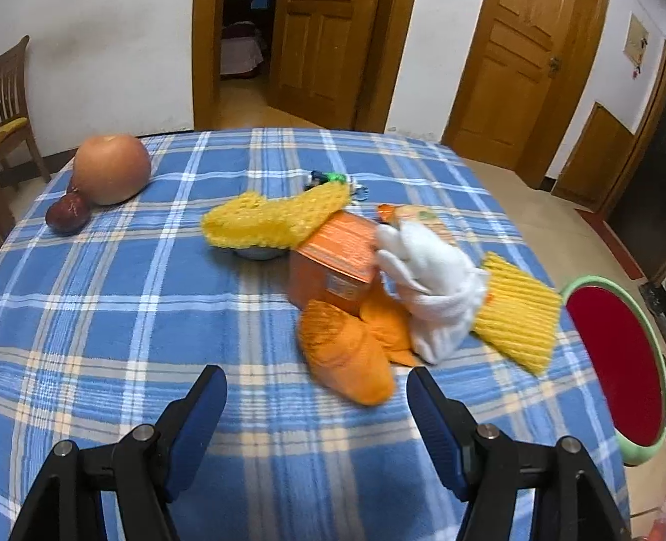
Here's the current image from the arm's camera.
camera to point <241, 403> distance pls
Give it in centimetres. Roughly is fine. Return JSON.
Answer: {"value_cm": 14}
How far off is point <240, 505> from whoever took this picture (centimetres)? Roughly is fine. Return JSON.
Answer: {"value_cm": 10}
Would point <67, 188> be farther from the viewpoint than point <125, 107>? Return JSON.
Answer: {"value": false}
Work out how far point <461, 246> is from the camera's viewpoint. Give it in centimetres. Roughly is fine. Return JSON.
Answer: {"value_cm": 25}
